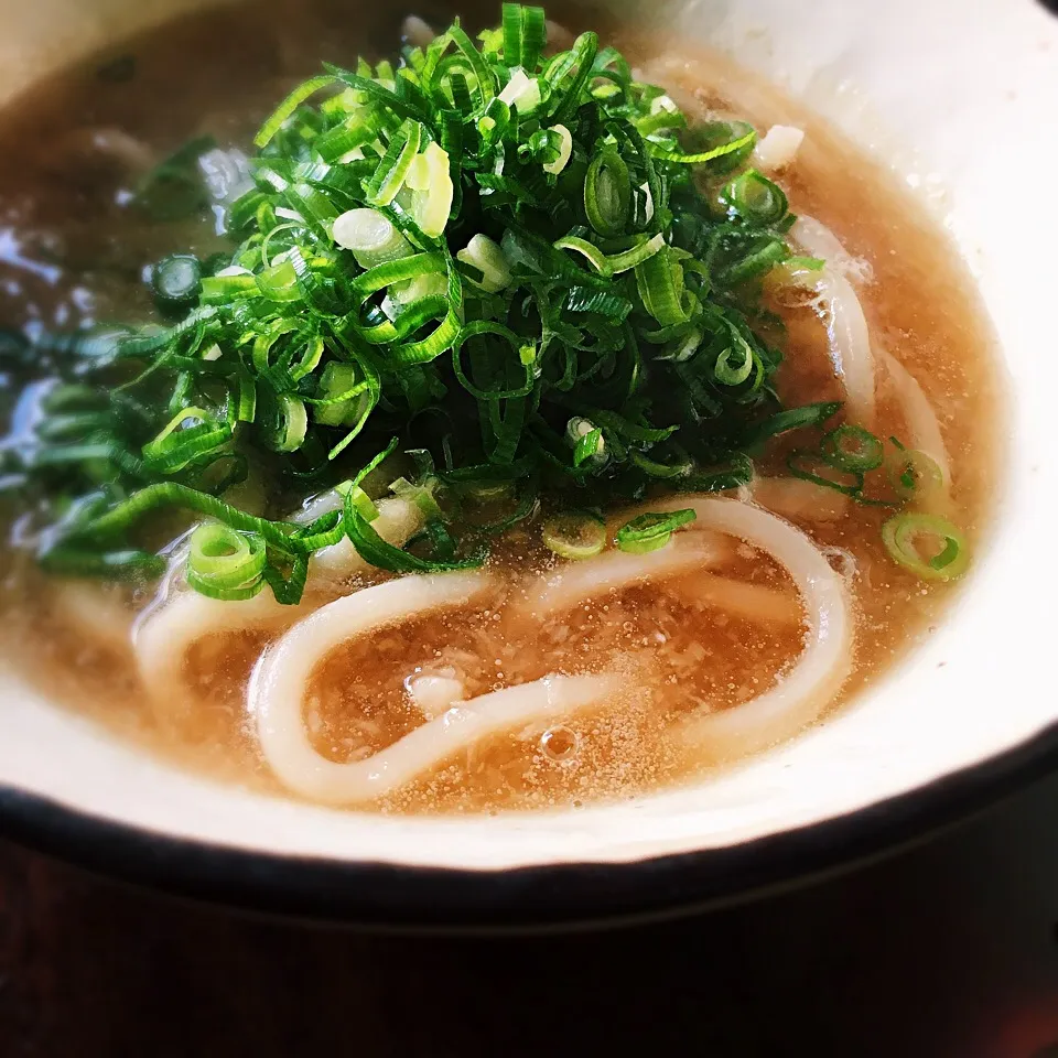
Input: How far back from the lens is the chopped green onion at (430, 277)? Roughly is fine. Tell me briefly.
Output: Depth: 15 cm.
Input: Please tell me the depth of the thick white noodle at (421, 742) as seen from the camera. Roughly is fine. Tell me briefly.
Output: About 15 cm.
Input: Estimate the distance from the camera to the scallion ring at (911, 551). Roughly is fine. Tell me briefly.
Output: Depth: 16 cm.
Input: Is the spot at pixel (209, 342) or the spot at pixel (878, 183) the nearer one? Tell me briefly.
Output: The spot at pixel (209, 342), by the look of it.
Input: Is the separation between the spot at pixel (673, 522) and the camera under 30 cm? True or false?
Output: true
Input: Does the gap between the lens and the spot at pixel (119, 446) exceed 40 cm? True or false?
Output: false
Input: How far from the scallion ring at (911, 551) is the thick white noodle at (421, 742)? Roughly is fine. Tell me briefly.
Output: approx 6 cm
